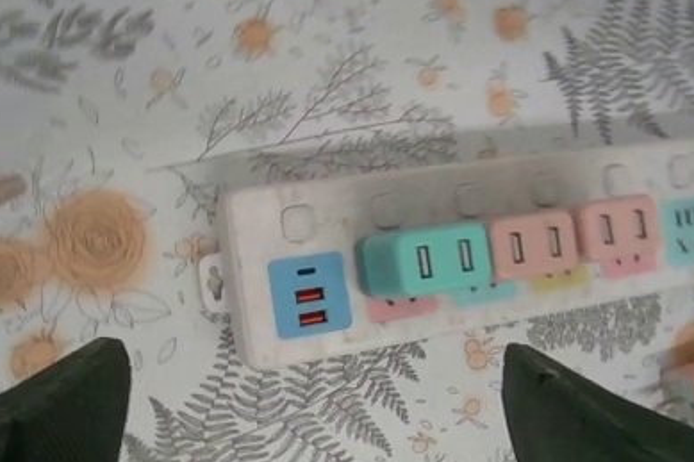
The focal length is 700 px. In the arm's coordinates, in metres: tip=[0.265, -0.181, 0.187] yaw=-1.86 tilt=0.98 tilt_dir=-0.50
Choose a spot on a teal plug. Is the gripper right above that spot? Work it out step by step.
Teal plug: at (423, 261)
Spot straight below the gripper: (197, 337)
Gap right in the picture ≈ 0.075 m
Gap up in the picture ≈ 0.031 m
Picture right, in the arm's axes = (cos(yaw), sin(yaw)) = (cos(-1.86), sin(-1.86)) = (-0.285, -0.958)
Picture up, in the arm's axes = (-sin(yaw), cos(yaw)) = (0.958, -0.285)
Move = gap right · picture right + gap up · picture up = 0.075 · (-0.285, -0.958) + 0.031 · (0.958, -0.285) = (0.008, -0.081) m
Goal = tip + move = (0.265, -0.181) + (0.008, -0.081) = (0.273, -0.262) m
Distance to move = √(0.008² + (-0.081)²) = 0.081 m
Lined up (within 0.02 m)? 0.081 ≥ 0.02, so no
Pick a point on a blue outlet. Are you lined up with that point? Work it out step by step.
Blue outlet: at (307, 284)
Spot straight below the gripper: (197, 337)
Gap right in the picture ≈ 0.043 m
Gap up in the picture ≈ 0.023 m
Picture right, in the arm's axes = (cos(yaw), sin(yaw)) = (cos(-1.86), sin(-1.86)) = (-0.285, -0.958)
Picture up, in the arm's axes = (-sin(yaw), cos(yaw)) = (0.958, -0.285)
Move = gap right · picture right + gap up · picture up = 0.043 · (-0.285, -0.958) + 0.023 · (0.958, -0.285) = (0.010, -0.048) m
Goal = tip + move = (0.265, -0.181) + (0.010, -0.048) = (0.275, -0.229) m
Distance to move = √(0.010² + (-0.048)²) = 0.049 m
Lined up (within 0.02 m)? 0.049 ≥ 0.02, so no
